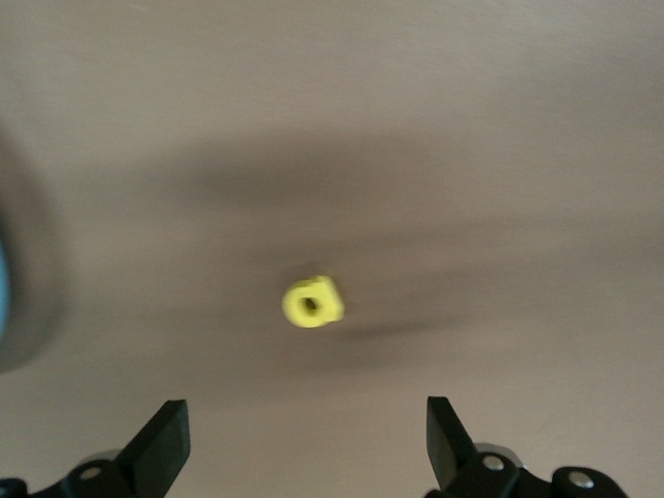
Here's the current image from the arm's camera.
How much farther into the scene does the spot at (2, 334) lie than the spot at (130, 465)? Use a full sentence. -> How much farther the spot at (2, 334) is than the spot at (130, 465) from the camera: 127 mm.
Taking depth into account, what's the distance between the spot at (447, 301) and the spot at (130, 465)? Use a full sentence. -> The vector from the spot at (447, 301) to the spot at (130, 465) has a length of 153 mm.
Depth reading at the spot at (325, 464)? Use a full sentence. -> The distance between the lens and the spot at (325, 464) is 261 mm.
depth check: the spot at (91, 357) beyond the spot at (381, 229)? -> yes
Find the depth of the spot at (365, 399). Use a full sentence. -> The camera is separated from the spot at (365, 399) by 237 mm.
